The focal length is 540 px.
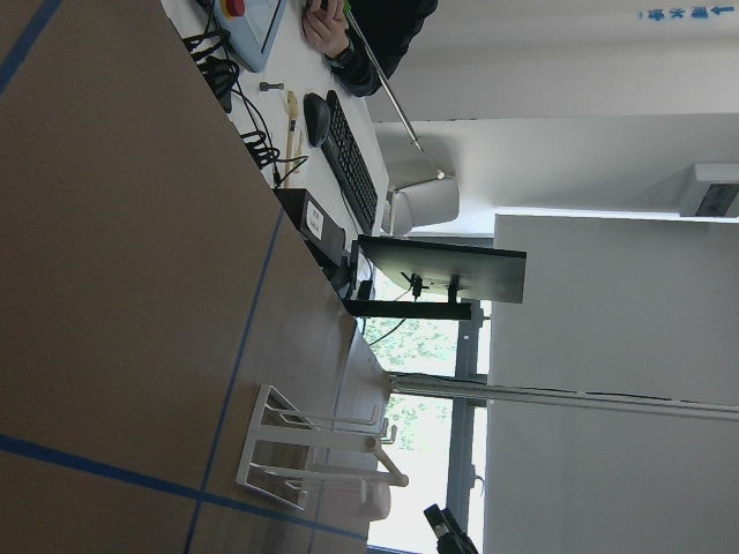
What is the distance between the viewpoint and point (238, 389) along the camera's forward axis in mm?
639

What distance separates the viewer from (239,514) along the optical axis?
640 mm

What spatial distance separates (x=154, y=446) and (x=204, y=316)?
139 millimetres

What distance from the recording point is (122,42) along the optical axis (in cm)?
44.0

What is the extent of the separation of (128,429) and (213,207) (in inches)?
9.39

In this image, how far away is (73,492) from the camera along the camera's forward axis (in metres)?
0.402

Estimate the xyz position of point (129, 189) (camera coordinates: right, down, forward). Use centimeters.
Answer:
(-20.2, -7.6, 45.2)

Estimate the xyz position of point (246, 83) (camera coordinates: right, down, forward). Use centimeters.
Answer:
(-19.4, -30.9, 84.4)

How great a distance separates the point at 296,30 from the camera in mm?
998

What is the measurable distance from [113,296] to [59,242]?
67 millimetres

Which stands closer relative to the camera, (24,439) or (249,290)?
(24,439)

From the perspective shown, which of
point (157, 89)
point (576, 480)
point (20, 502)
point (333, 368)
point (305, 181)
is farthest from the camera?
point (576, 480)

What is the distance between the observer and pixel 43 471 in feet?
1.239

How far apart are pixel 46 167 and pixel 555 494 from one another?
1.763m

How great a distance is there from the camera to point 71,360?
39.9 centimetres

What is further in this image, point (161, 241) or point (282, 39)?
point (282, 39)

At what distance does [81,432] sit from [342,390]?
56.7cm

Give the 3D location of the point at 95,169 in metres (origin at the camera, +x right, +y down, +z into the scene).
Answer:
(-0.213, -0.086, 0.416)

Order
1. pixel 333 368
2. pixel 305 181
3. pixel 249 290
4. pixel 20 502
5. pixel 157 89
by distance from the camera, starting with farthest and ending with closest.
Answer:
pixel 305 181 → pixel 333 368 → pixel 249 290 → pixel 157 89 → pixel 20 502

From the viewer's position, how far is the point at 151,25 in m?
0.473

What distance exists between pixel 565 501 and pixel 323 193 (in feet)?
4.250

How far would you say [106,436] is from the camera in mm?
435

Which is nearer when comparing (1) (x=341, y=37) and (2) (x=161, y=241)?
(2) (x=161, y=241)
